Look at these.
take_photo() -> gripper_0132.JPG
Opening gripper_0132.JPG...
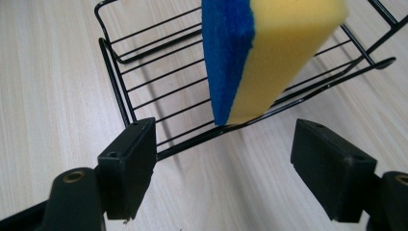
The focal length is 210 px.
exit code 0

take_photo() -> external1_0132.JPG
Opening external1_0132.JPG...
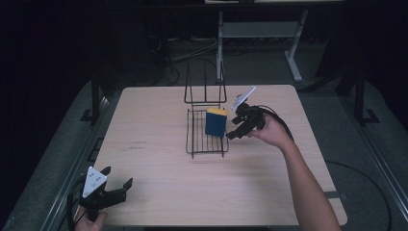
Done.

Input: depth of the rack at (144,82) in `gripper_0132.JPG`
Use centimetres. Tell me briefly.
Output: Depth: 21.4 centimeters.
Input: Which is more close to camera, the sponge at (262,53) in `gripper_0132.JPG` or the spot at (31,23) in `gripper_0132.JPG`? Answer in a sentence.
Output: The closer one is the sponge at (262,53) in `gripper_0132.JPG`.
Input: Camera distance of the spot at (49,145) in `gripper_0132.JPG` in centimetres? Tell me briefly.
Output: Around 20.2 centimeters.
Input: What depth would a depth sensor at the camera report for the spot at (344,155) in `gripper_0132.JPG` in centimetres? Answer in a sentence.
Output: That's 6.7 centimeters.
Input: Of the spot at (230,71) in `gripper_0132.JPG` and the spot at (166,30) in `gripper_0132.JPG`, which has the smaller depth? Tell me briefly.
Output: Should be the spot at (230,71) in `gripper_0132.JPG`.
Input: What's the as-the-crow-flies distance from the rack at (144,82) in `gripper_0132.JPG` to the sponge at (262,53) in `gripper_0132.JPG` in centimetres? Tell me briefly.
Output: roughly 16.7 centimeters
